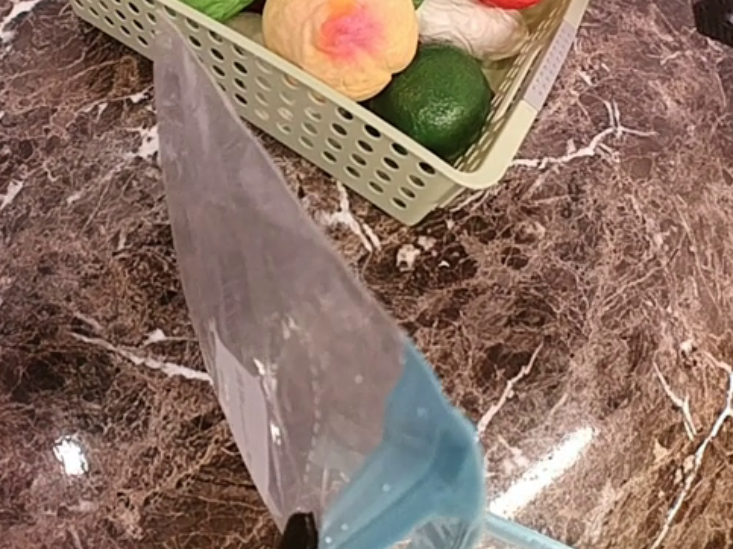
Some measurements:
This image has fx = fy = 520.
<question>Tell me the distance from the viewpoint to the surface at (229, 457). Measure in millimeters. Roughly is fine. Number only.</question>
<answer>246</answer>
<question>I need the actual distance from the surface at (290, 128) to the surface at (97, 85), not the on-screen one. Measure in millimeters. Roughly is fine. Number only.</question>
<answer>130</answer>
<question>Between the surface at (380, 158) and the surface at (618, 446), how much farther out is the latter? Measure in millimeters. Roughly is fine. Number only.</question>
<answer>55</answer>
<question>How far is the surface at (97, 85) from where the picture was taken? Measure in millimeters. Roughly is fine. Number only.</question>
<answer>275</answer>
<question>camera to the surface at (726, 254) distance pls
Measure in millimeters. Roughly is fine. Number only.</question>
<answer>367</answer>
